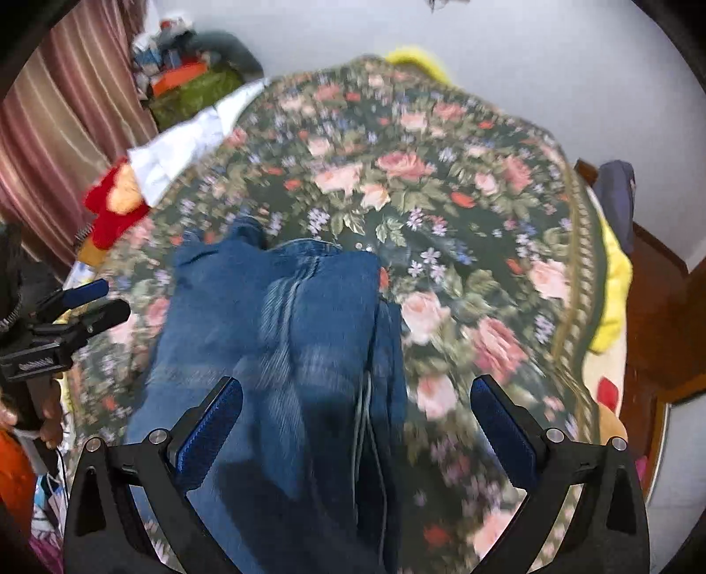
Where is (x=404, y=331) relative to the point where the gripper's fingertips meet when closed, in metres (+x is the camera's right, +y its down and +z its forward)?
(0.038, -0.009, 0.087)

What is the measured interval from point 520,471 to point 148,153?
2.556ft

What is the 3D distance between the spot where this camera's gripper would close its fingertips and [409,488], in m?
0.122

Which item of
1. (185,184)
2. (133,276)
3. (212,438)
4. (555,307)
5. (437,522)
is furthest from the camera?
(185,184)

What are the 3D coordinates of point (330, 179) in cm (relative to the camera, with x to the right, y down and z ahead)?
(-2.8, -12.9, 27.7)

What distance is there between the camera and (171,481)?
0.045 meters

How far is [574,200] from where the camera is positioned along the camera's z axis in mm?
291

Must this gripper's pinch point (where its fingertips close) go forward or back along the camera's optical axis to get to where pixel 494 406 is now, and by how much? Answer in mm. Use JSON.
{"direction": "back", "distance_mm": 45}

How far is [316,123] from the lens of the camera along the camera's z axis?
43.4 centimetres

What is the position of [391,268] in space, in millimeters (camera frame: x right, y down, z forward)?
(30, -26, 235)

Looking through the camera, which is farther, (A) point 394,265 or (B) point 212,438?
(A) point 394,265

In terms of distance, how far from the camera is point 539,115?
818 millimetres

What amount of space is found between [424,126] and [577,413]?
486mm

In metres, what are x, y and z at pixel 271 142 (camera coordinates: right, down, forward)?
(-0.159, -0.288, 0.430)

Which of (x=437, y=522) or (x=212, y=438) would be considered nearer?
(x=212, y=438)

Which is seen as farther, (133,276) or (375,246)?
(133,276)

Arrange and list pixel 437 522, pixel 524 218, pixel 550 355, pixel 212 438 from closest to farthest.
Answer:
pixel 212 438
pixel 437 522
pixel 550 355
pixel 524 218

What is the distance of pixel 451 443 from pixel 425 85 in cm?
62.5

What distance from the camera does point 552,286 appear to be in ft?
0.798

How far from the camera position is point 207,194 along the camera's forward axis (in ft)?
1.183

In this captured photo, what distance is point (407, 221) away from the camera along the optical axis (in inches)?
9.25

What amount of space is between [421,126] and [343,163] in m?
0.233

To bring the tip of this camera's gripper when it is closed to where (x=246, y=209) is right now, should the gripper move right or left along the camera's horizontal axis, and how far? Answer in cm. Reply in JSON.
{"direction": "left", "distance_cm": 14.2}

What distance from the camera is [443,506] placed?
0.157 metres

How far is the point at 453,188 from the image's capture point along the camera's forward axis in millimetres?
274

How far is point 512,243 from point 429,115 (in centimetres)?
32.3

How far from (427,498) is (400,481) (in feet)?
0.087
